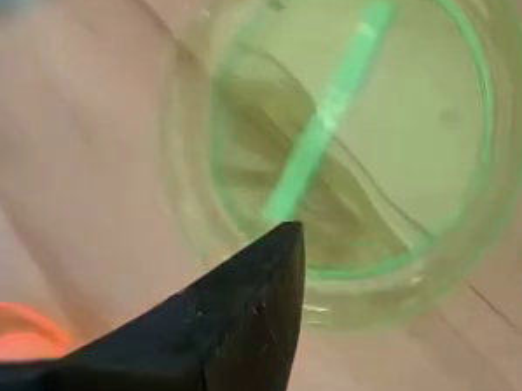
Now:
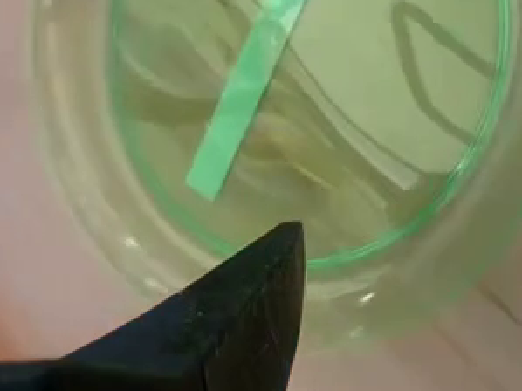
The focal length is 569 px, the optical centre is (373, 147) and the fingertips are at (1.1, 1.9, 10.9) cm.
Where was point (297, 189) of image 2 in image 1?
[339, 222]
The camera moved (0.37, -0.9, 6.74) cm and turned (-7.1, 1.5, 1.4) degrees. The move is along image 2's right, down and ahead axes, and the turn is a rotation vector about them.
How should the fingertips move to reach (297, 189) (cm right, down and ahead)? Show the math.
Same point in image 1: (339, 222)
Lens distortion: small
With the camera's turn undone = (339, 222) rotated by (7.1, -1.5, -1.4) degrees = (325, 152)
Disparity in y = 152 - 189 = -37 px
Pixels from centre = 152 - 147 = 5 px
Depth = (focal length * move down - pixels from centre * move ahead) / disparity = (569 * (-0.9) - 5 * 6.74) / (-37) = (-512.1 - 33.7) / (-37) = -545.8 / (-37) = 14.8 cm
Right of the camera = (x - centre x) * depth / focal length = (297 - 373) * 14.8 / 569 = -2.0 cm
Down from the camera = (y - centre y) * depth / focal length = (189 - 147) * 14.8 / 569 = 1.1 cm
From the fingertips = (right, down, depth) - fingertips = (-2.0, 1.1, 14.8) - (1.1, 1.9, 10.9) = (-3.1, -0.8, 3.9) cm
Would the fingertips close on that exact spot? no
